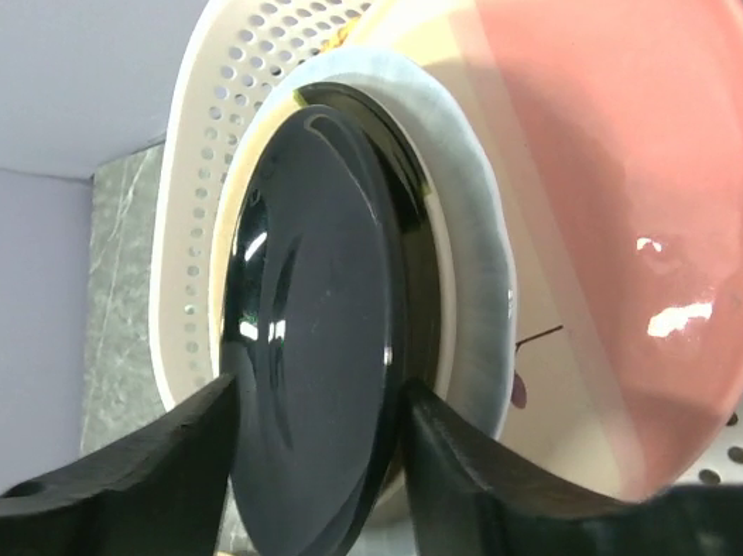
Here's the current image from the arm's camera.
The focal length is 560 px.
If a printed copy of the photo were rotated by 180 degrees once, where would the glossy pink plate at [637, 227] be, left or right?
left

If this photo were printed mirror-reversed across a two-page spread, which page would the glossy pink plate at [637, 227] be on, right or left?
left

